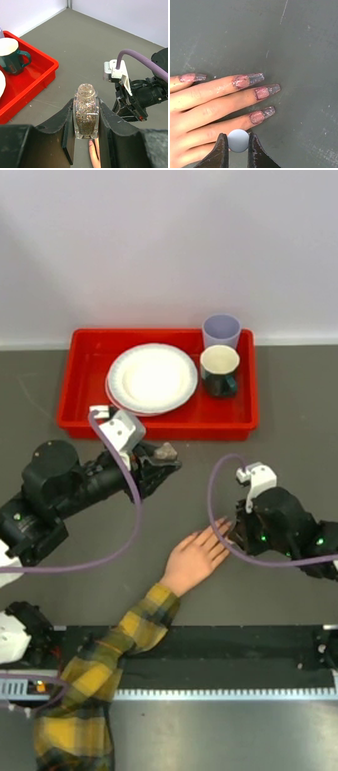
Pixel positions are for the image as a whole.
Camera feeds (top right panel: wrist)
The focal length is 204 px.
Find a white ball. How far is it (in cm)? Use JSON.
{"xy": [238, 141], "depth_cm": 13.1}
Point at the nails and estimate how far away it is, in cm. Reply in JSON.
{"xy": [261, 92], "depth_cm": 17.5}
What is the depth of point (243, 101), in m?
0.17
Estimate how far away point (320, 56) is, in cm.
17.6
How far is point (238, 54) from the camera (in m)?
0.19
